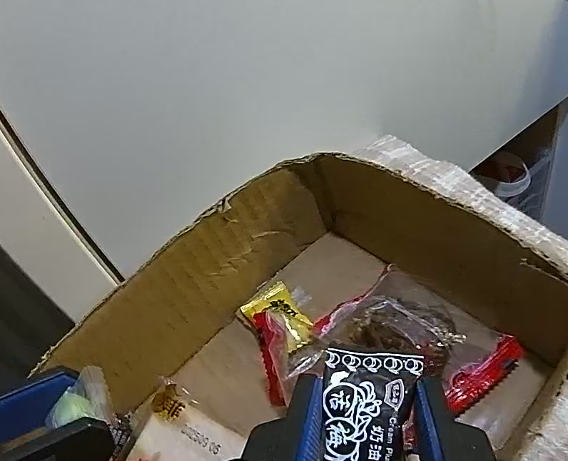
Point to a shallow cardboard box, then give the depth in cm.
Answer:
(216, 255), 22.7 cm

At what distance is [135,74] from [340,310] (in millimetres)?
165

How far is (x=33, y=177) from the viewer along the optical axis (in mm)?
210

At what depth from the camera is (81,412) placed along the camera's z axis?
0.405 ft

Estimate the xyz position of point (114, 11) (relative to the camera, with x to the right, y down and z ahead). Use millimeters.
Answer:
(-91, -112, 194)

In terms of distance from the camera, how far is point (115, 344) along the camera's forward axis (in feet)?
0.667

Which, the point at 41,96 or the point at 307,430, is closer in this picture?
the point at 307,430

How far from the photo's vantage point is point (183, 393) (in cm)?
17.8

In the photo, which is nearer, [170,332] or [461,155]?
[170,332]

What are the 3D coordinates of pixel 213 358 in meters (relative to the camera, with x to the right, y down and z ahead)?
(-0.040, 0.068, 0.228)

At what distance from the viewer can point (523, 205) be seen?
2.132ft

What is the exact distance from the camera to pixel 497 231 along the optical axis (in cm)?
16.0

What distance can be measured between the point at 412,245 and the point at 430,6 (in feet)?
0.711

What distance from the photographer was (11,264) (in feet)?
0.709

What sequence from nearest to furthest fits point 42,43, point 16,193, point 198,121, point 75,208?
point 42,43
point 16,193
point 75,208
point 198,121

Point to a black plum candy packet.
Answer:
(365, 434)

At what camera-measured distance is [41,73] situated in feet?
0.617

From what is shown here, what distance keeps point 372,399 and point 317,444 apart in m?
0.022

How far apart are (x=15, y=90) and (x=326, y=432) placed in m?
0.208
